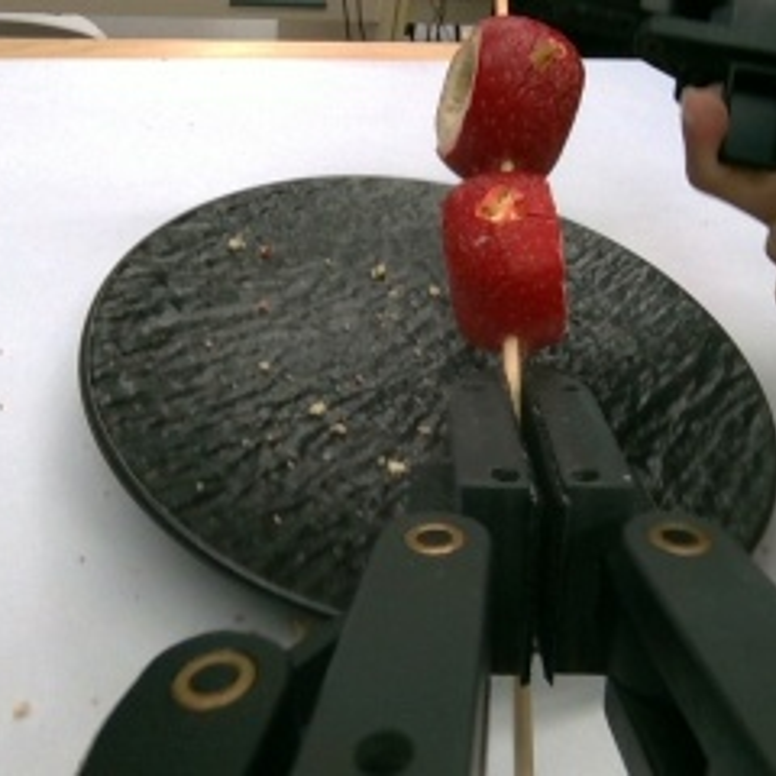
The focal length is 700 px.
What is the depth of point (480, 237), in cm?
10.4
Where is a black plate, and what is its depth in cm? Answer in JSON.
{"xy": [276, 350], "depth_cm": 21.6}
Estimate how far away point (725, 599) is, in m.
0.06
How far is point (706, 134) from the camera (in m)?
0.18
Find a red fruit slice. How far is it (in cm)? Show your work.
Location: (502, 234)
Opposite edges: (496, 172), (512, 333)
Apparent size = sqrt((512 - 496)^2 + (333 - 172)^2) = 162 px
True size ≈ 2.5 cm
Depth = focal length * true size / apparent size = 700 * 2.5 / 162 = 10.8 cm
